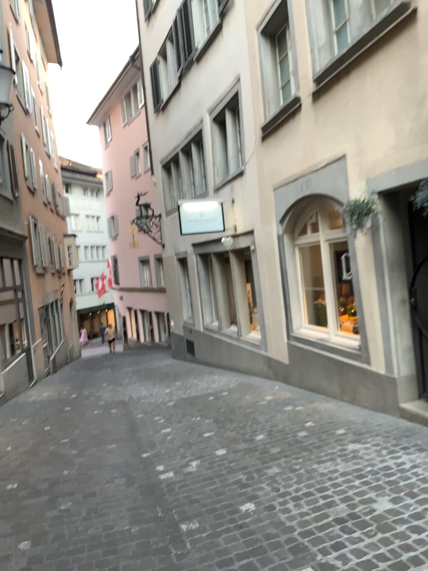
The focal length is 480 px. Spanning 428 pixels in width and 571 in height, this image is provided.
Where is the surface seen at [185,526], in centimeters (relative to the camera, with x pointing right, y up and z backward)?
(-19, -156, -308)

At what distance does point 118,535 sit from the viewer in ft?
10.1

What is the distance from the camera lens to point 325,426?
4.59 meters

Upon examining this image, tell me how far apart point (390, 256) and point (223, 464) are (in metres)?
2.44

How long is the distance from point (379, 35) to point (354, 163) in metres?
1.10

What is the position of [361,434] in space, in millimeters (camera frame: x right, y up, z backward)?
(1276, -1318, -4184)

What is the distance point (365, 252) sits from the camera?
15.4 feet

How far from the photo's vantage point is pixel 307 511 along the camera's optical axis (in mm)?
3008

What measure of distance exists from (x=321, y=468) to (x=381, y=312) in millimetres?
1679

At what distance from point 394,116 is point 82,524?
3992 millimetres

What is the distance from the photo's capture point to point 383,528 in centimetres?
268

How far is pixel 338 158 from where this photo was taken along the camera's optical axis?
4.85 metres

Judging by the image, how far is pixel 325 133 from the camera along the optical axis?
4.93 m

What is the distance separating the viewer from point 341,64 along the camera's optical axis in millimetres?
4605

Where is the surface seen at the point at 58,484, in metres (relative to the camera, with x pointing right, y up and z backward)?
(-1.31, -1.68, -4.02)

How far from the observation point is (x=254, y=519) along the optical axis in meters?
3.01
